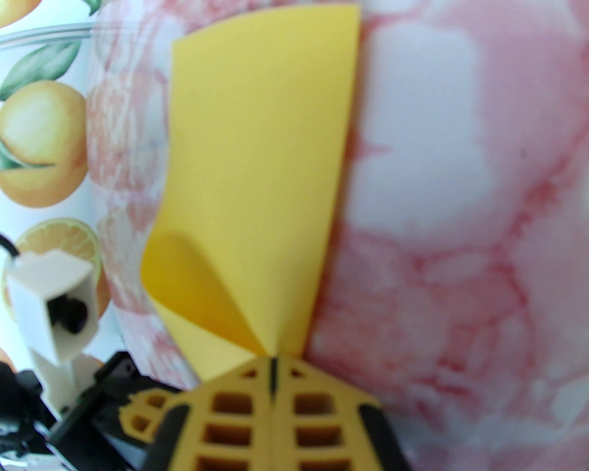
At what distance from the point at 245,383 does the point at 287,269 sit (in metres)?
0.034

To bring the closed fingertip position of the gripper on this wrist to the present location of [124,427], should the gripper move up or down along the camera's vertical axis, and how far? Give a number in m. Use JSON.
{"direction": "down", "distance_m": 0.048}

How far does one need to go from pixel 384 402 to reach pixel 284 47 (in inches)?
3.79

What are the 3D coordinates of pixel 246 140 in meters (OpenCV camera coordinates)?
(-0.009, -0.024, 0.085)

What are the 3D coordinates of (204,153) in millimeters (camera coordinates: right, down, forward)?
(-25, -25, 102)

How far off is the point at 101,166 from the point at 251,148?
34.5cm

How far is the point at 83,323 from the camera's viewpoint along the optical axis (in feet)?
0.382

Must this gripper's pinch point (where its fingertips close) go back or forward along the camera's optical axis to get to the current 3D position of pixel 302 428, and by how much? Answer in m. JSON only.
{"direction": "back", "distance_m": 0.033}

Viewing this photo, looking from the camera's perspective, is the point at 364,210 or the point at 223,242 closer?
the point at 364,210

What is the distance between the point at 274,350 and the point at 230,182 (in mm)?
57

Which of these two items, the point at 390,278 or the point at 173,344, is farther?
the point at 173,344

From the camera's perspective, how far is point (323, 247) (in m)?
0.075

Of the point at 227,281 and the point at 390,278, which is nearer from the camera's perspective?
the point at 390,278

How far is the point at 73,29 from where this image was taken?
1.418 feet

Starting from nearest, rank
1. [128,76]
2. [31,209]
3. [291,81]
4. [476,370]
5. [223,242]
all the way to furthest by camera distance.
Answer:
[476,370]
[291,81]
[223,242]
[128,76]
[31,209]

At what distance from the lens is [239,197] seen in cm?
9.3

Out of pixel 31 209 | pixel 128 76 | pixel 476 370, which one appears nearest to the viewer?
pixel 476 370

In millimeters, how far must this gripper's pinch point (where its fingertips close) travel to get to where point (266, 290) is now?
29

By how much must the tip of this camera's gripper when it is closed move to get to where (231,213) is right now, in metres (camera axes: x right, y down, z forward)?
(-0.017, -0.052, 0.007)

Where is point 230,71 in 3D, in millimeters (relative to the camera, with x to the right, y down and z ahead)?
(-14, -46, 85)

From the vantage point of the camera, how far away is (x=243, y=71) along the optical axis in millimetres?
80

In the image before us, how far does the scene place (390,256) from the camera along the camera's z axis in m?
0.062

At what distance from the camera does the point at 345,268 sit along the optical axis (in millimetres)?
72

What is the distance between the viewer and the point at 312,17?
0.198 ft

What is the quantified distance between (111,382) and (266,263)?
13.1 cm

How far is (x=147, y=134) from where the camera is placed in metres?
0.169

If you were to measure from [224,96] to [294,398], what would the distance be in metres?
0.088
